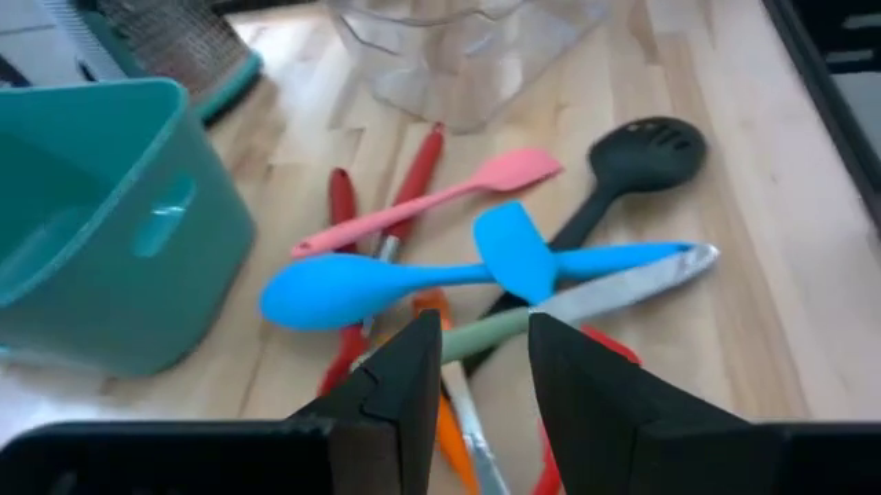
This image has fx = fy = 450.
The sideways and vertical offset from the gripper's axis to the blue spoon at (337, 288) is 75 mm to the left and 57 mm down.
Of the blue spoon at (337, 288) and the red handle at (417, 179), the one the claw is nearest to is the blue spoon.
